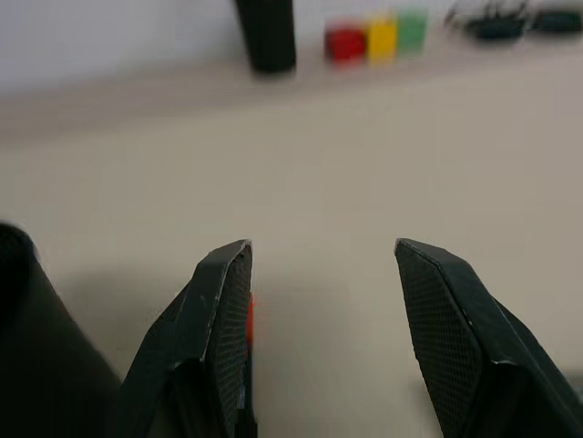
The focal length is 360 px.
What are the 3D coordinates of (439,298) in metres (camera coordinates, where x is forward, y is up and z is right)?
(0.073, -0.015, 0.030)

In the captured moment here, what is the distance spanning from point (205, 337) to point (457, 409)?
0.160 ft

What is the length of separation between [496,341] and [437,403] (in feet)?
0.08

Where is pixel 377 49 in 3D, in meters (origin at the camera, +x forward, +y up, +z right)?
(0.454, 0.222, 0.109)

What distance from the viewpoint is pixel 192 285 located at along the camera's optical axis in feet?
0.24

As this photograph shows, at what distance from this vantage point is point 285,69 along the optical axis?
17.55 inches

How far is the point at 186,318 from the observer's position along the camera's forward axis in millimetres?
66

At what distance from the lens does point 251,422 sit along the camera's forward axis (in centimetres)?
13.2

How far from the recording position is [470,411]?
0.06 m

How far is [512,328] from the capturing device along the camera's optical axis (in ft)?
0.21

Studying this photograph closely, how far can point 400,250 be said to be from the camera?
0.10m

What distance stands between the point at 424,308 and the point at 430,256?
0.01 meters

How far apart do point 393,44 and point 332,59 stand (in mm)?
78

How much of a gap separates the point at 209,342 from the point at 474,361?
0.05 m

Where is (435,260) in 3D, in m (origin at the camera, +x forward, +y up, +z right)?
(0.079, -0.008, 0.032)

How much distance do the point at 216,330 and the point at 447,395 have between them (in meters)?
0.05

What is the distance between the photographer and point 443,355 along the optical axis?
0.236 feet

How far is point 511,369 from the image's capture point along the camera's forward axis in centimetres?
5.8
